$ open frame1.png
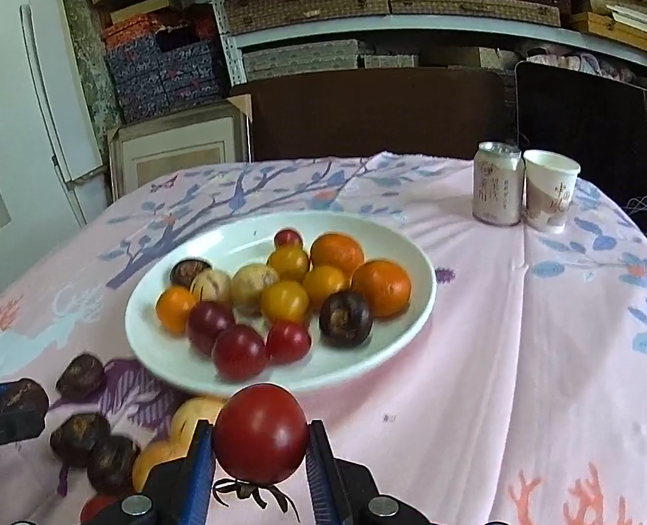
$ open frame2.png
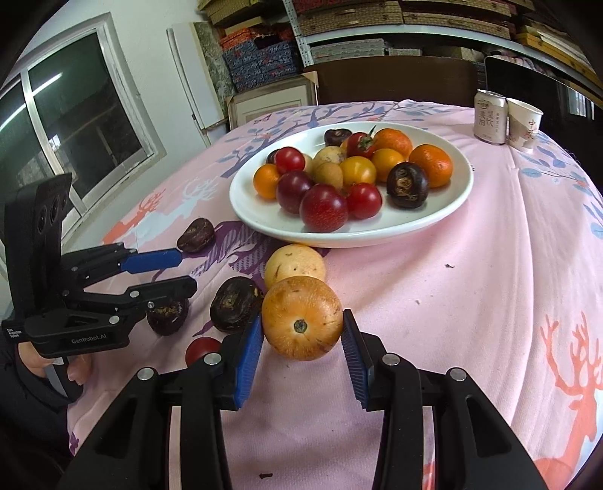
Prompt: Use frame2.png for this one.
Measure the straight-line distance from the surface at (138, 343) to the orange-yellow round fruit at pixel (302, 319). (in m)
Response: My estimate is 0.17 m.

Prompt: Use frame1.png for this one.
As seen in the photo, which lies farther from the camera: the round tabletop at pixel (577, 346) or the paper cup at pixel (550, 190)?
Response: The paper cup lies farther out.

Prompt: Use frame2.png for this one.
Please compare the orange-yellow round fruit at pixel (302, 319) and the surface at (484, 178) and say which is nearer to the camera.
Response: That's the orange-yellow round fruit at pixel (302, 319).

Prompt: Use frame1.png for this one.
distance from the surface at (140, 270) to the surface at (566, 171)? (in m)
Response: About 0.51 m, straight-line.

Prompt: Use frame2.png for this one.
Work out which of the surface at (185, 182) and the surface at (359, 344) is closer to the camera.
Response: The surface at (359, 344), by the look of it.

